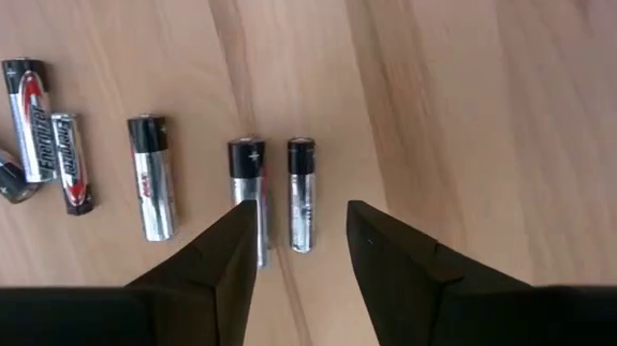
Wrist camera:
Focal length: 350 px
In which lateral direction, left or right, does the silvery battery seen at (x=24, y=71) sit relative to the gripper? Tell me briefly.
Left, as far as I can tell.
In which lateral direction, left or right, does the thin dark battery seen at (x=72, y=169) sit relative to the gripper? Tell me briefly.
That's left.
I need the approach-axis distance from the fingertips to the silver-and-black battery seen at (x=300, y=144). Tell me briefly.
Close to 2.4 cm.
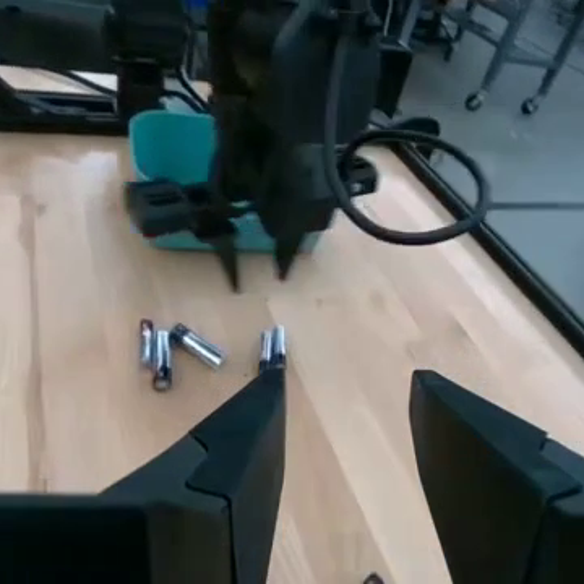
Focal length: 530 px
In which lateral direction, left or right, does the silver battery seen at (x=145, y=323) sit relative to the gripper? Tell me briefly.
Left, as far as I can tell.
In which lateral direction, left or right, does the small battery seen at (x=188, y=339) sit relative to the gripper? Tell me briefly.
That's left.
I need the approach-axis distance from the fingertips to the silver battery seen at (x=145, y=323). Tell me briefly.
Close to 28.5 cm.
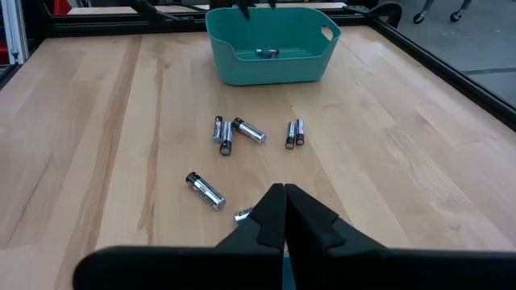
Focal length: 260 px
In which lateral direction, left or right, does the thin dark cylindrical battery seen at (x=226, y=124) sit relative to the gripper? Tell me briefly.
Left, as far as I can tell.
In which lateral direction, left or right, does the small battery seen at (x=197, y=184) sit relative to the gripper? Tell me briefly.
That's left.
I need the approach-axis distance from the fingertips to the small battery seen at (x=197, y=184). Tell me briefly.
Close to 14.0 cm.
